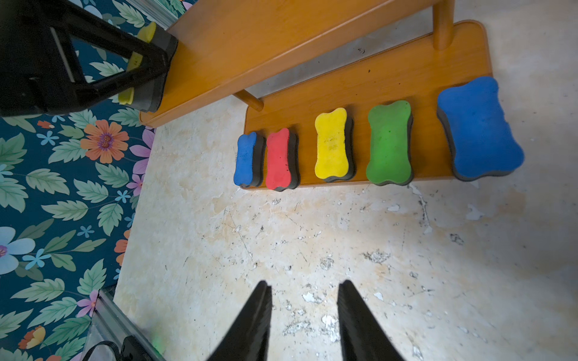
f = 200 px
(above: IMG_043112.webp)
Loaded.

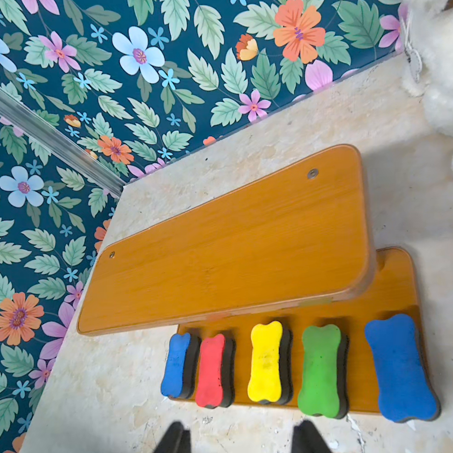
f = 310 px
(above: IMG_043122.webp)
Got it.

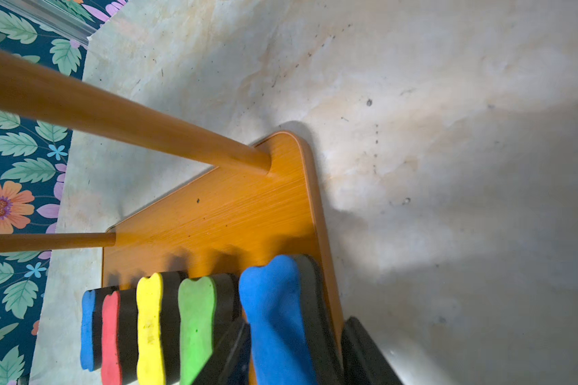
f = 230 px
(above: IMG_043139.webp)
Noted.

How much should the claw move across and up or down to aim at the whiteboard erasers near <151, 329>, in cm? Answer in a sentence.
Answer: Centering the claw on the whiteboard erasers near <151, 329> means moving it 10.0 cm left and 6.4 cm down.
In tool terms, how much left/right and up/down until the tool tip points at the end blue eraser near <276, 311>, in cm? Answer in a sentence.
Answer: Along its own axes, the gripper should go toward the end blue eraser near <276, 311> by 0.5 cm left and 0.3 cm up.
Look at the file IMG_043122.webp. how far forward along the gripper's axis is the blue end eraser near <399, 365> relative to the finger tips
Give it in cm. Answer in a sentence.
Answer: The gripper's remaining advance to be level with the blue end eraser near <399, 365> is 11.1 cm.
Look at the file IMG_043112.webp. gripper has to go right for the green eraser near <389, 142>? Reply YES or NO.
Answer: YES
